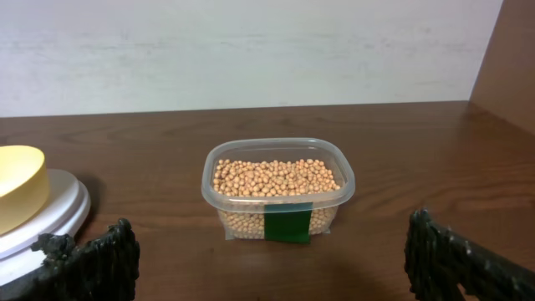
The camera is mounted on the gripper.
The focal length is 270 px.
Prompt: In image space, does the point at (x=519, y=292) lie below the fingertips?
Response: Yes

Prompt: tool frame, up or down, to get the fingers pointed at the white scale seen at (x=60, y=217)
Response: Down

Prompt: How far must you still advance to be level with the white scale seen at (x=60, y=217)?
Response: 15.5cm

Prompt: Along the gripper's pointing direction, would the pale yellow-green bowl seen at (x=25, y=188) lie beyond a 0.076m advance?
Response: Yes

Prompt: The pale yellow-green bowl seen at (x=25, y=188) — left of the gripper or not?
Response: Yes

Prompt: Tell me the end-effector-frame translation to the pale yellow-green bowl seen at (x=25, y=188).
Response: Left 23.1cm / down 7.0cm / forward 14.5cm

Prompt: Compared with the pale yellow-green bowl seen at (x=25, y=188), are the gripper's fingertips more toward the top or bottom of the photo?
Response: Bottom

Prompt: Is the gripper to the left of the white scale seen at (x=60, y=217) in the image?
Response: No

